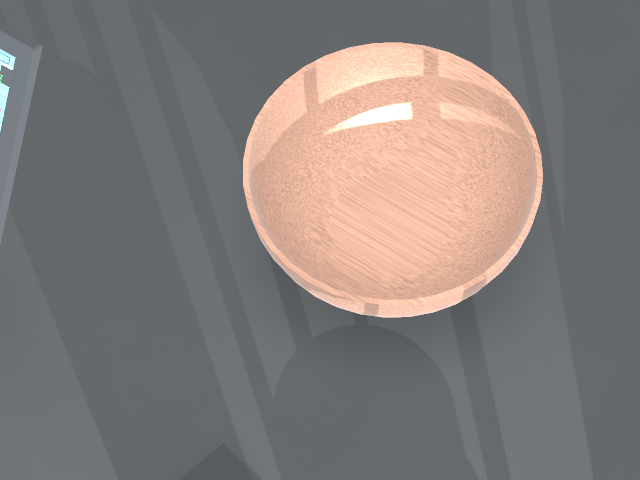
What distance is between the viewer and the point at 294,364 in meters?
1.155

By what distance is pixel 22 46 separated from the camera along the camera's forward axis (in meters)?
1.042

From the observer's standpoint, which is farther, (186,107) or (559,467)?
(186,107)

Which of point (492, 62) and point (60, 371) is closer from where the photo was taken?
point (60, 371)

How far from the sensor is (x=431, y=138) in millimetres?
1200

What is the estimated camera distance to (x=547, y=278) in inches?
46.34

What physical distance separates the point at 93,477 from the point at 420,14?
339mm

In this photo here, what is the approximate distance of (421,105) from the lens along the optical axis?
1195 mm

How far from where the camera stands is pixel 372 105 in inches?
47.13

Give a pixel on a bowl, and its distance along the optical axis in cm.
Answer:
(392,178), 120.2 cm

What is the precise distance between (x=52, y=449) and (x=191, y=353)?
0.298 ft

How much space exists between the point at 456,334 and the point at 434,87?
0.454 ft

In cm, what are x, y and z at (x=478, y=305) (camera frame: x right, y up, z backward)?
(8.7, -3.6, -117.0)

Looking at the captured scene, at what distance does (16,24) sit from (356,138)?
0.711 ft

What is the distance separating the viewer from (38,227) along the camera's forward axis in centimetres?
119.4

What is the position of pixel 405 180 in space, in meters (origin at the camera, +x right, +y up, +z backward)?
(0.048, 0.033, -1.201)

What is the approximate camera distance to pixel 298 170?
1188 mm
